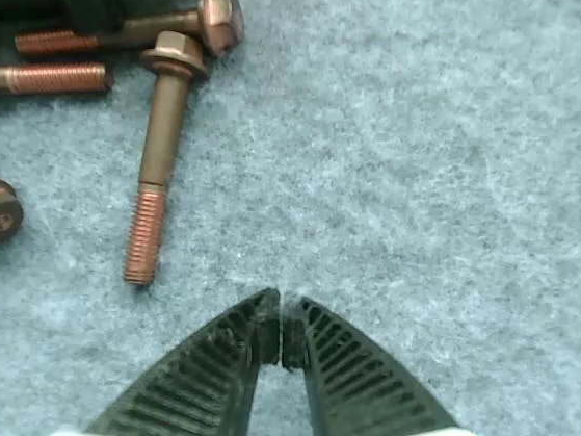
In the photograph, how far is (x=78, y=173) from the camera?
0.152 metres

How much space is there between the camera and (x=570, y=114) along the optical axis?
0.450 feet

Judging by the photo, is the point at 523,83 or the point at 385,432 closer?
the point at 385,432

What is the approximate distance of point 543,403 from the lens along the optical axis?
0.417 ft

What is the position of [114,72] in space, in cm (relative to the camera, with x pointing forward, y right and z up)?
(15.6, -5.7, 4.7)

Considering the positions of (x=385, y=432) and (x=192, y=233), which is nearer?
(x=385, y=432)

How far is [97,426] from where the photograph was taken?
8.1 centimetres

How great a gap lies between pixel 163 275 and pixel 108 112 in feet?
0.183

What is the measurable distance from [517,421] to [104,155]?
0.145 meters

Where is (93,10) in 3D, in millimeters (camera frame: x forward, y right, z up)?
(140, -58, 60)

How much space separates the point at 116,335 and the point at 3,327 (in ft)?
0.116

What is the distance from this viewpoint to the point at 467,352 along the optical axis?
0.431 ft

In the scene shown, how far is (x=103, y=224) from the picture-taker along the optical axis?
5.85 inches

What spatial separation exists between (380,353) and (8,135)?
0.446 ft

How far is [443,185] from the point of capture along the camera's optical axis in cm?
13.8

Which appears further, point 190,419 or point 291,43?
point 291,43

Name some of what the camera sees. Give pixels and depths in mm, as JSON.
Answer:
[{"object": "bolt", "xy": [160, 138], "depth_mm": 140}]

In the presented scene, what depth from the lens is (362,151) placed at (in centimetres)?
14.2
